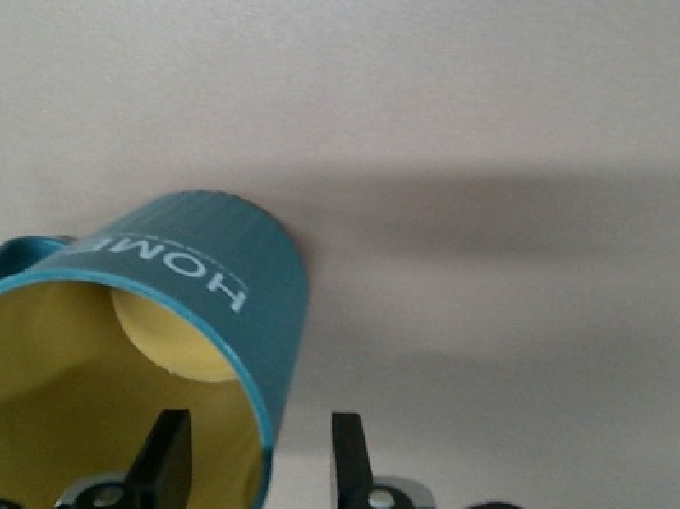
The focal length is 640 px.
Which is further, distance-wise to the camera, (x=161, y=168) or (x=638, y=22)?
(x=161, y=168)

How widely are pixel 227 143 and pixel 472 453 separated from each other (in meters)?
0.142

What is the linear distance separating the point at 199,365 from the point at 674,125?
0.581 ft

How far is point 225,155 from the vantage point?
21.3 cm

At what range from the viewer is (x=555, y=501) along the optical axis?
24.0cm

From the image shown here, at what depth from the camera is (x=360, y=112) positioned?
20.6cm

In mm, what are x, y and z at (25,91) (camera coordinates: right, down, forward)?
(-109, -57, 212)

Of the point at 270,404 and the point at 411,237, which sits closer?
the point at 270,404

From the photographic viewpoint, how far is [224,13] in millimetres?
199

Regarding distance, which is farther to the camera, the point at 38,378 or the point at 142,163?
the point at 142,163

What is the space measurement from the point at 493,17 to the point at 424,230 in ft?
0.233

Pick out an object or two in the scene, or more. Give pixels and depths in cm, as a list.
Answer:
- dark teal cup (194, 289): 14.9 cm

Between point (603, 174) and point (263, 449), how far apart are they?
0.135 meters

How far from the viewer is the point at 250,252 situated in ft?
0.608

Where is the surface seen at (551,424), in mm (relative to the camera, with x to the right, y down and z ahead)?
(74, 60, 231)

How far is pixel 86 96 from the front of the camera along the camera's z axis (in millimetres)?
211

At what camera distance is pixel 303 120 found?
20.8 centimetres

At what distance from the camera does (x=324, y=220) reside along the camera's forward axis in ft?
0.713
